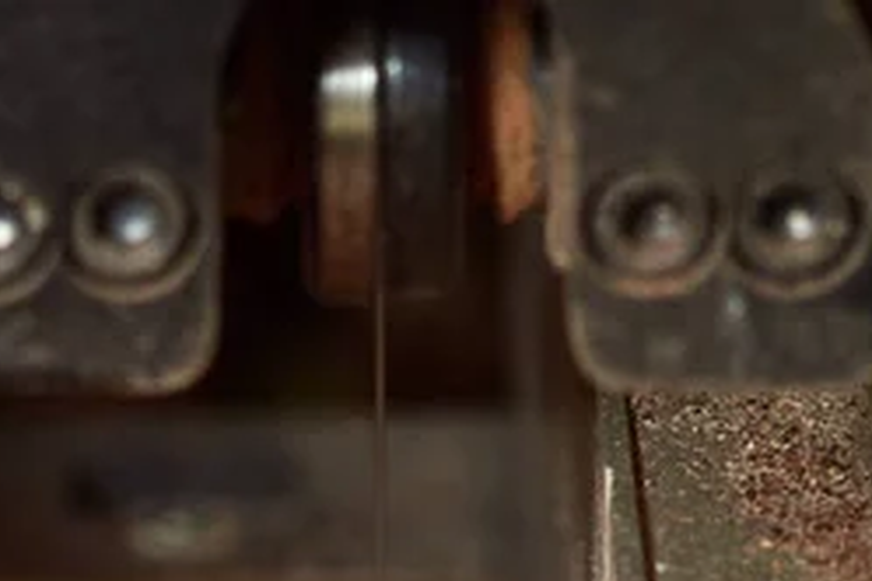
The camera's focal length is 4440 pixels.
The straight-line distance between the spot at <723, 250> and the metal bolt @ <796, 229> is 0.007 m.
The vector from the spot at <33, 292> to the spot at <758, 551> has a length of 0.088 m.
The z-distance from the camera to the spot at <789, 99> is 0.386 m.
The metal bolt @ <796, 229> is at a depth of 0.389 m.
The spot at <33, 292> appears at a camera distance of 0.392 m.
